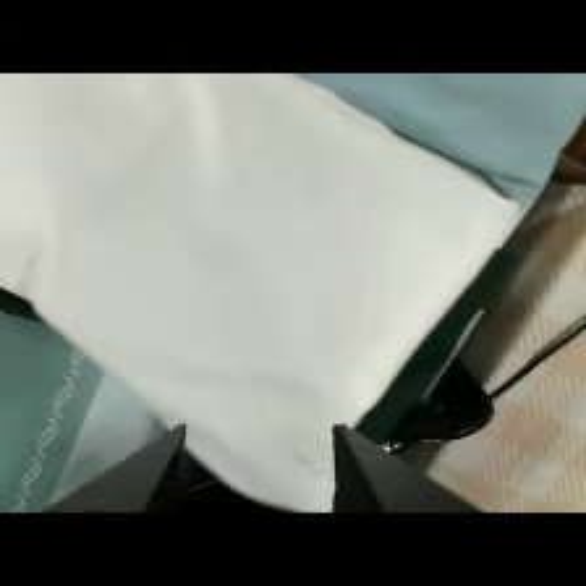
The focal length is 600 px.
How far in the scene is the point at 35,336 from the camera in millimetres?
411

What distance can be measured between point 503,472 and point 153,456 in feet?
1.342

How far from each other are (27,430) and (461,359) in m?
0.325

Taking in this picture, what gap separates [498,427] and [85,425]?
32.1 cm

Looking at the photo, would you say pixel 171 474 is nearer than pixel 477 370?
Yes

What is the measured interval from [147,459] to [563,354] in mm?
399

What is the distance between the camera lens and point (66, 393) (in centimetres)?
43.1

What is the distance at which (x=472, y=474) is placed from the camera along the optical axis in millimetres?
490

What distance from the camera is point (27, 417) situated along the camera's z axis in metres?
0.432

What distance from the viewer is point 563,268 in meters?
0.436

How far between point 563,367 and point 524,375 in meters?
0.031

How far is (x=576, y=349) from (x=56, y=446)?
0.400 meters

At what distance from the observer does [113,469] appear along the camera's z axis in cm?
15.5

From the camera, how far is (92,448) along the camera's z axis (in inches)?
17.70

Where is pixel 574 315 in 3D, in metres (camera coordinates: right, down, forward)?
(0.239, -0.008, 0.450)

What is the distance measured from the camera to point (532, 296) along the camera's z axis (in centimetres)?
44.2

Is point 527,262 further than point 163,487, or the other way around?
point 527,262

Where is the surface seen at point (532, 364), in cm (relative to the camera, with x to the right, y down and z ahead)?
(21.4, 3.0, 46.2)

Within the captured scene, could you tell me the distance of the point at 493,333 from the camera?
44.9 cm

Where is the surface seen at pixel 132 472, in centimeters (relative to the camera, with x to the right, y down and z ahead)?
(-3.1, 3.7, 15.3)
